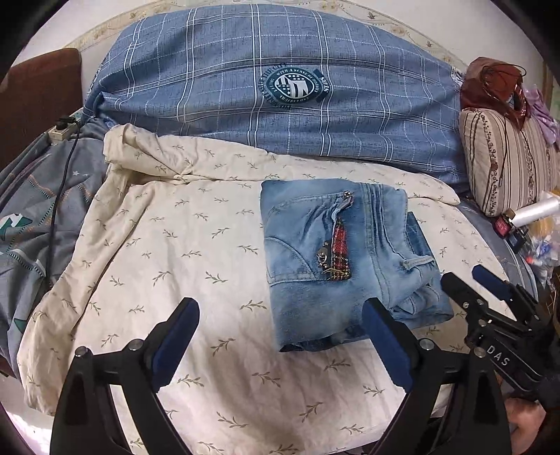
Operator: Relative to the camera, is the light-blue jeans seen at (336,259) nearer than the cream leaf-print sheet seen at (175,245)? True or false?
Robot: true
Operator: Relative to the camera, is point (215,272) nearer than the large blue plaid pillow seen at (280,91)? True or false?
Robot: true
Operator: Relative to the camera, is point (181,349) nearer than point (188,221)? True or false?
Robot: true
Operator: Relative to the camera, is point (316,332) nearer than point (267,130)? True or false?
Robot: true
